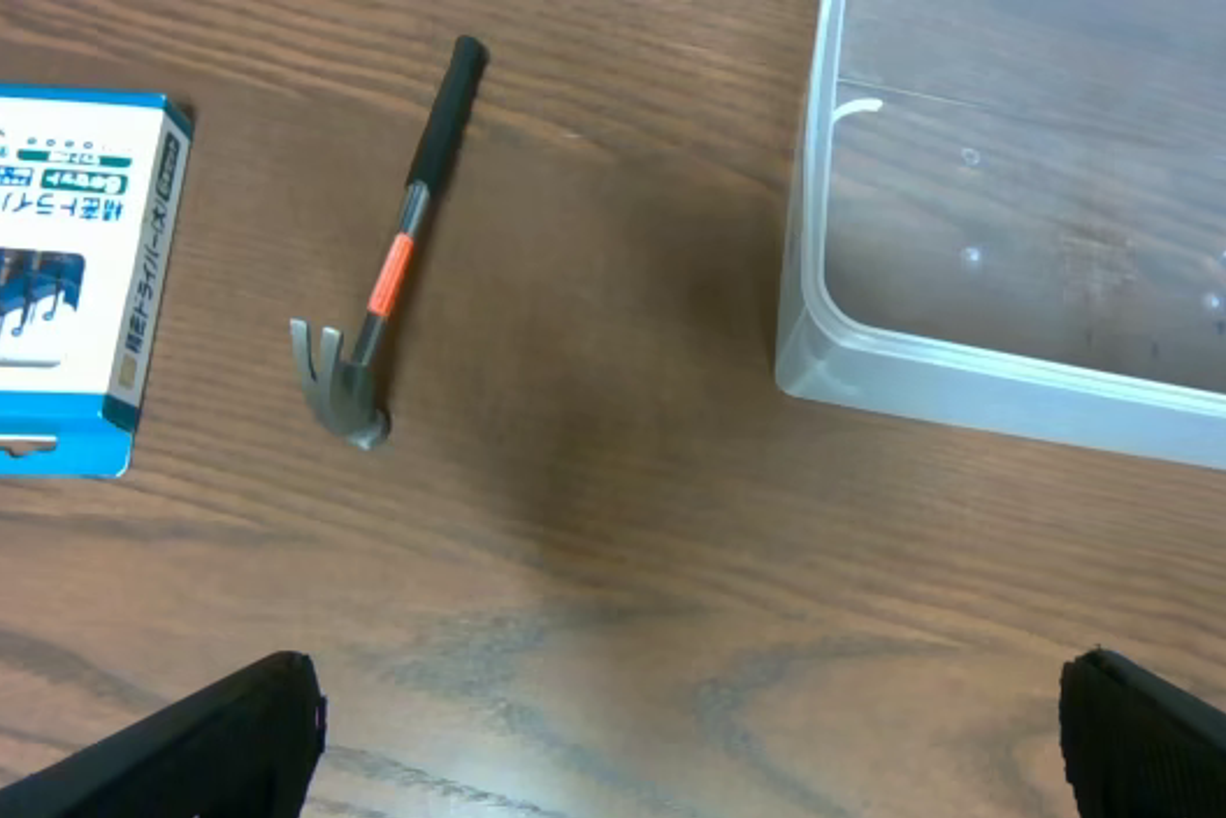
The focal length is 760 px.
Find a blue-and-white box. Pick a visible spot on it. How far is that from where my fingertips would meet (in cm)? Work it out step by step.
Where the fingertips would meet: at (687, 685), depth: about 9.5 cm
Blue-and-white box: at (66, 154), depth: about 28.3 cm
Ahead = object depth - fingertip depth = 28.3 - 9.5 = 18.8 cm
Right of the fingertips: about -23.8 cm
Down from the fingertips: about -13.4 cm
Total distance = sqrt(ahead^2 + right^2 + down^2) = sqrt(18.8^2 + (-23.8)^2 + (-13.4)^2) = 33.2 cm
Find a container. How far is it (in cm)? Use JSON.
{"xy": [1113, 233], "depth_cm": 35.7}
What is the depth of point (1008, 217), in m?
0.352
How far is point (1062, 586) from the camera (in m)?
0.310
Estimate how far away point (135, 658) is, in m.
0.263
